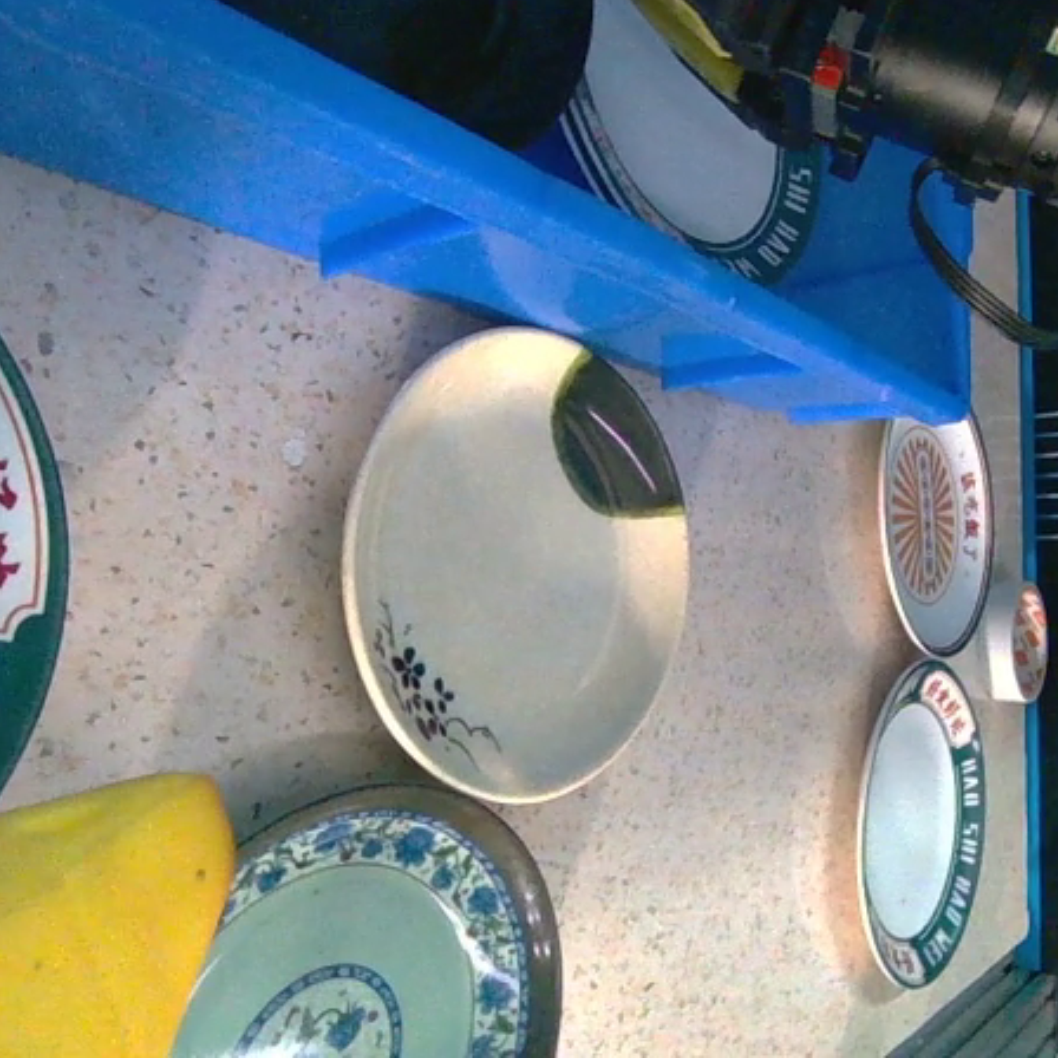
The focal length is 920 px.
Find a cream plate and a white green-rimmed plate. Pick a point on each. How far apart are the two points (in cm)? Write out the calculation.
Cream plate: at (513, 537), depth ≈ 30.9 cm
White green-rimmed plate: at (922, 773), depth ≈ 55.8 cm
Gap in the image plane ≈ 25.9 cm
Depth gap = 55.8 - 30.9 = 24.9 cm
Straight-line distance = sqrt(gap in the image plane^2 + depth gap^2) = sqrt(25.9^2 + 24.9^2) = 35.9 cm
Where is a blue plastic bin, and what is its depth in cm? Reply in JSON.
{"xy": [57, 12], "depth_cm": 12.5}
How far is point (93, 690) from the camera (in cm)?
20.8
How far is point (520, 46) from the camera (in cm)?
26.5
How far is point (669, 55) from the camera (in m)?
0.373
